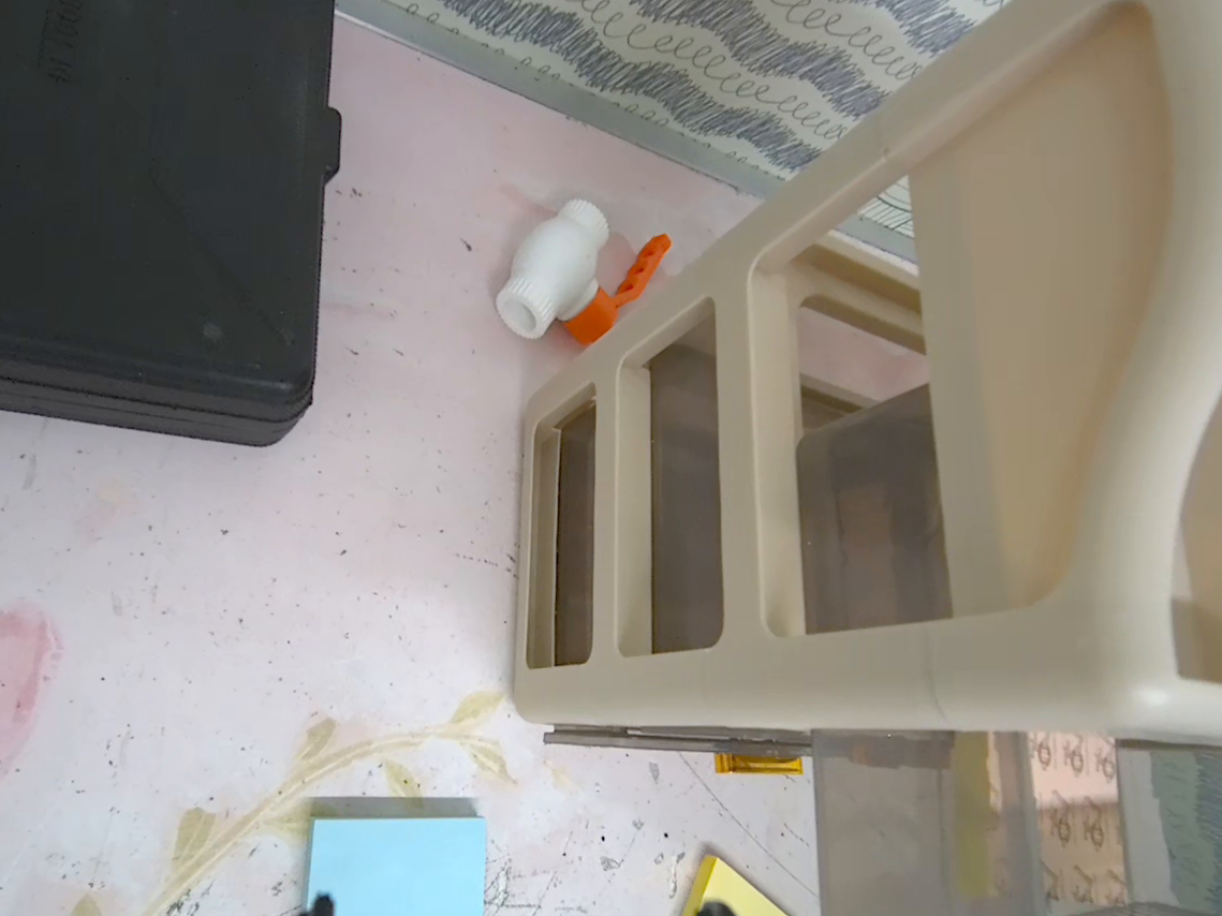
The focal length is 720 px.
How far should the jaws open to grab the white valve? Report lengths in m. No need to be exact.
The white valve is approximately 0.05 meters in width.
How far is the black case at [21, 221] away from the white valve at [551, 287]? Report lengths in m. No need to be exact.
Straight-line distance, the black case at [21, 221] to the white valve at [551, 287]: 0.23 meters.
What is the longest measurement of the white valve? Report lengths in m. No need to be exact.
The span of the white valve along its longest direction is 0.08 meters.
